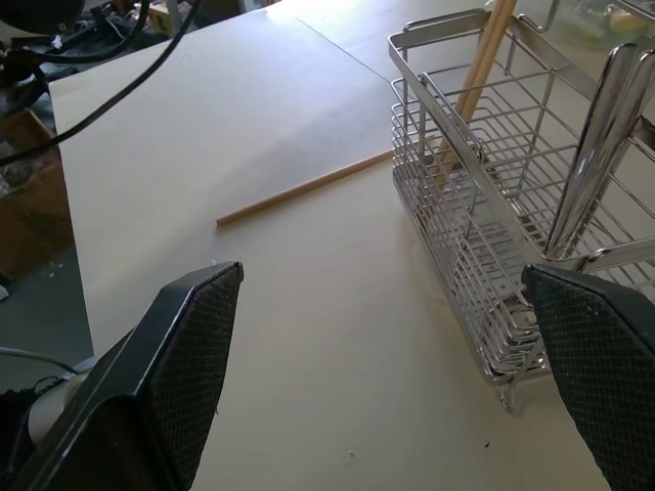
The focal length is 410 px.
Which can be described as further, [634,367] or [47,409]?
[47,409]

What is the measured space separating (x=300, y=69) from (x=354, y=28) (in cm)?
12.9

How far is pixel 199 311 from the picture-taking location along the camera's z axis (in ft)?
0.244

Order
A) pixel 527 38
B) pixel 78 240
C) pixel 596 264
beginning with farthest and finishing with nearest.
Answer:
pixel 78 240 > pixel 527 38 > pixel 596 264

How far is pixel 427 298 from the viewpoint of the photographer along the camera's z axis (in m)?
0.304

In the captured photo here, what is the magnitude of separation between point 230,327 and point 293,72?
527mm

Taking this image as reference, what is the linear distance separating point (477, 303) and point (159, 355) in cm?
22.4

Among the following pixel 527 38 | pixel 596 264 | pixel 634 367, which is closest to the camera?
pixel 634 367

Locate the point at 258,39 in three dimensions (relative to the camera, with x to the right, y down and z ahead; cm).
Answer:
(-10.0, -32.3, 63.1)

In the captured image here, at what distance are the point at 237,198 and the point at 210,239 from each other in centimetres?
5.4

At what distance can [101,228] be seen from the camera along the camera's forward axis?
0.404 m

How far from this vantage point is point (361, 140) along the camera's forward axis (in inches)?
17.23

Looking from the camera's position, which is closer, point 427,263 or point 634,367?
point 634,367

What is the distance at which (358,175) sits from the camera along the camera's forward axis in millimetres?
403

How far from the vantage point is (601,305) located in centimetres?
7.2

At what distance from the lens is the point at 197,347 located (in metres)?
0.072

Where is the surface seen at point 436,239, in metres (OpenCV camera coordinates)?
(0.091, -0.004, 0.321)

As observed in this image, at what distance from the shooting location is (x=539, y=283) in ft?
0.314

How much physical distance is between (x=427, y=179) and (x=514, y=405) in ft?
0.519

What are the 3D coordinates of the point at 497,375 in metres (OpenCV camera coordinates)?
(0.108, 0.080, 0.247)

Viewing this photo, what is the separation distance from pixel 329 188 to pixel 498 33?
19.0 cm

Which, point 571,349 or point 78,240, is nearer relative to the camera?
point 571,349

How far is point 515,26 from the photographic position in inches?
10.26
